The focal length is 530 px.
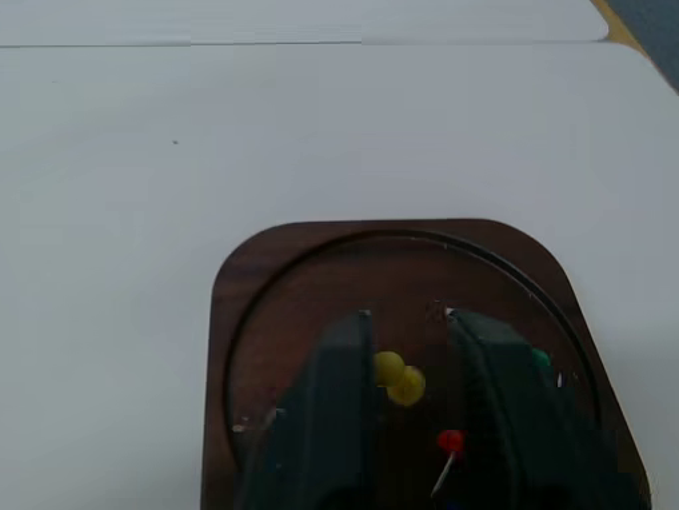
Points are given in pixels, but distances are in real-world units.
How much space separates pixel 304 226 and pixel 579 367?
0.084m

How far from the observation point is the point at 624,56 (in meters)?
0.237

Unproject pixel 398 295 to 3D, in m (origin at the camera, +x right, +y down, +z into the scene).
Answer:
(0.016, 0.011, 0.143)

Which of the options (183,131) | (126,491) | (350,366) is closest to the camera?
(350,366)

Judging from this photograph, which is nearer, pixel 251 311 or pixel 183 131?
pixel 251 311

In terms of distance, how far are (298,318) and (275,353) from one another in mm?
11

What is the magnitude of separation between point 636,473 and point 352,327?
0.084m

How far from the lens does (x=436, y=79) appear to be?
0.214 m

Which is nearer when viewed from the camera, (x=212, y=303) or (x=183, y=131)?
(x=212, y=303)

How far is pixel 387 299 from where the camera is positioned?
5.57 inches

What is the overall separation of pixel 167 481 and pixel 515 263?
0.109m

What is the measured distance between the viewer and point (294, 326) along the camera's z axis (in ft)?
0.440

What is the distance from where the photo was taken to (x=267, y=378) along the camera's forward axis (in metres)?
0.125

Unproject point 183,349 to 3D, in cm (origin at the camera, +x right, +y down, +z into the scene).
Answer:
(-4.2, 2.5, 14.0)

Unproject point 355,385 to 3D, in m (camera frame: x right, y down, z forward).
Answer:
(0.002, 0.018, 0.071)

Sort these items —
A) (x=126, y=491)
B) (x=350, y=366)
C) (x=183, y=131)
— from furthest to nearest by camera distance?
(x=183, y=131) > (x=126, y=491) > (x=350, y=366)

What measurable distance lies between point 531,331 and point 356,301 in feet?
0.158

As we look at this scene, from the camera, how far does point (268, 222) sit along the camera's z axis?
168 mm

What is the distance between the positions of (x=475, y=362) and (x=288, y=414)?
29 millimetres

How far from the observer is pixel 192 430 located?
128 mm

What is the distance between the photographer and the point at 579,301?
0.515 ft

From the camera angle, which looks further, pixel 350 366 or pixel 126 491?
pixel 126 491

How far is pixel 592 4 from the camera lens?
0.263 meters
